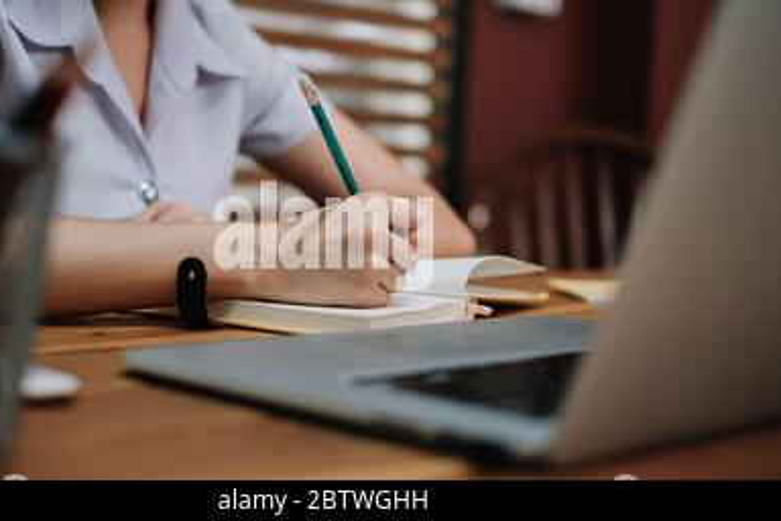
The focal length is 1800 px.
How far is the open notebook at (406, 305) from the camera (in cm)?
80.2
